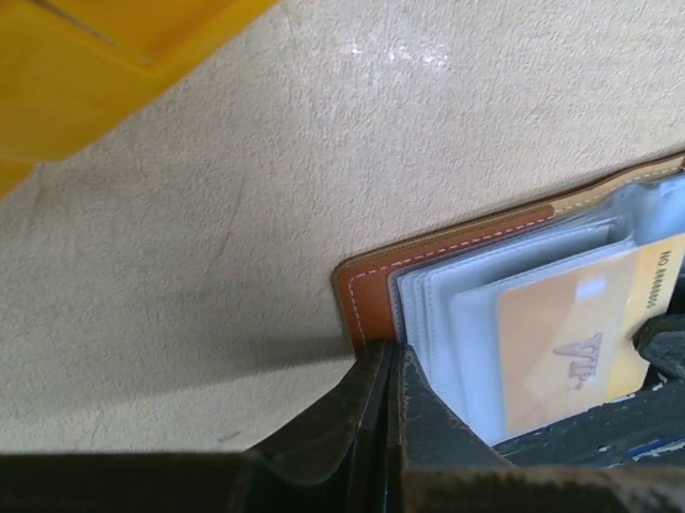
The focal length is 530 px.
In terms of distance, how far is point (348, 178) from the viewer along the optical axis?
11.3 centimetres

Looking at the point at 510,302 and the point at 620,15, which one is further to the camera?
the point at 510,302

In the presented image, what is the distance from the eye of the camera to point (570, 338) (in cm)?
15.4

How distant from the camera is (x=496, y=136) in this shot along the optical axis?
0.117 meters

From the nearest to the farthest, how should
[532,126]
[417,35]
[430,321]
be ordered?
[417,35] → [532,126] → [430,321]

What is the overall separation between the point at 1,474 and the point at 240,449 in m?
0.135

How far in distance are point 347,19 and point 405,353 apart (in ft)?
0.249

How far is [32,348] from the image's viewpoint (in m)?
0.117

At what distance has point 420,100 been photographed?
106 millimetres

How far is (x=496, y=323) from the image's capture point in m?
0.144

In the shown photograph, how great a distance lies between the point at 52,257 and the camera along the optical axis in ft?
0.346

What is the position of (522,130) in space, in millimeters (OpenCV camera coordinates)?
(41, -29, 118)

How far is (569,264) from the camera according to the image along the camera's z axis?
13.6 cm

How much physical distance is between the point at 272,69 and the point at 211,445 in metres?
0.109

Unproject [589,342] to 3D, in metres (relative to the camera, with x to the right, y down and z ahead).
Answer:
(0.077, 0.027, 0.157)

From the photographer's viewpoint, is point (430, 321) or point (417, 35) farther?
point (430, 321)

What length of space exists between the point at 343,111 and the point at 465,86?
0.026 m
